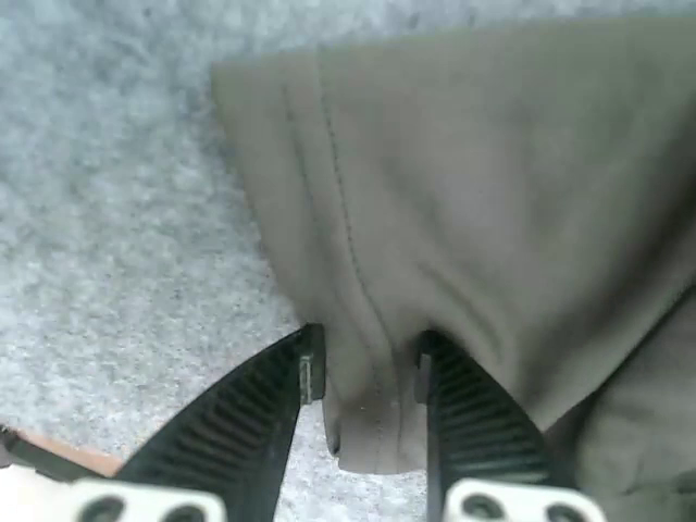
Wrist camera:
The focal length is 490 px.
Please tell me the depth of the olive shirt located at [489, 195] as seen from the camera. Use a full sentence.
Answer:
The camera is separated from the olive shirt located at [489, 195] by 3.7 inches.
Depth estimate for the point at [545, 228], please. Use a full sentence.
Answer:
Looking through the camera, the point at [545, 228] is about 3.9 inches away.
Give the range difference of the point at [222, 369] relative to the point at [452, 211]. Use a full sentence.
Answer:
The point at [222, 369] is more remote from the camera than the point at [452, 211] by 1.5 inches.
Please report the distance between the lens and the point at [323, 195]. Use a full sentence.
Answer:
The point at [323, 195] appears at a camera distance of 3.8 inches.
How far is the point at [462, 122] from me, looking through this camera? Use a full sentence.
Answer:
The distance from the camera to the point at [462, 122] is 3.4 inches.
